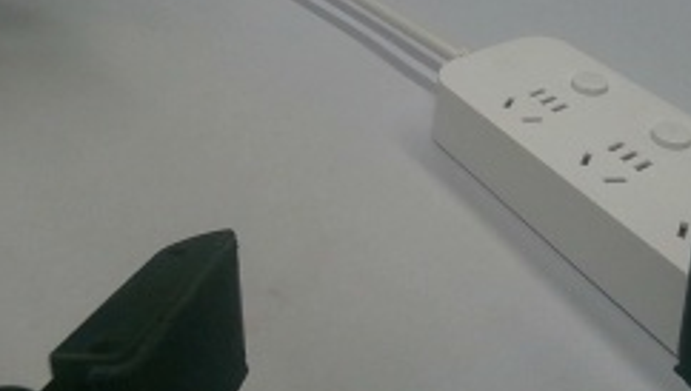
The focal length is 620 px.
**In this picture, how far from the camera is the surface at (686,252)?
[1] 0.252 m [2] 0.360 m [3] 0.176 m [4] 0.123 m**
[3] 0.176 m

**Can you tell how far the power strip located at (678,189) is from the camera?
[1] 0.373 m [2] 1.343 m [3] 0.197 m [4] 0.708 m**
[3] 0.197 m

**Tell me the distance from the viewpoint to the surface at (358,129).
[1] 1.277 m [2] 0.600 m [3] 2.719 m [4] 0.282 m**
[4] 0.282 m

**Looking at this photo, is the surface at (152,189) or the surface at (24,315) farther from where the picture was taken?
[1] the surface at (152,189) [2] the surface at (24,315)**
[1] the surface at (152,189)

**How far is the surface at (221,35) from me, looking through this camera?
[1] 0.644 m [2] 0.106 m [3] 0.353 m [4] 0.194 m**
[3] 0.353 m

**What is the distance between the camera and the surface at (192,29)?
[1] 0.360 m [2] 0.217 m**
[1] 0.360 m

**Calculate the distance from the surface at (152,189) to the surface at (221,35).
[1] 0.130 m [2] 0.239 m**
[1] 0.130 m

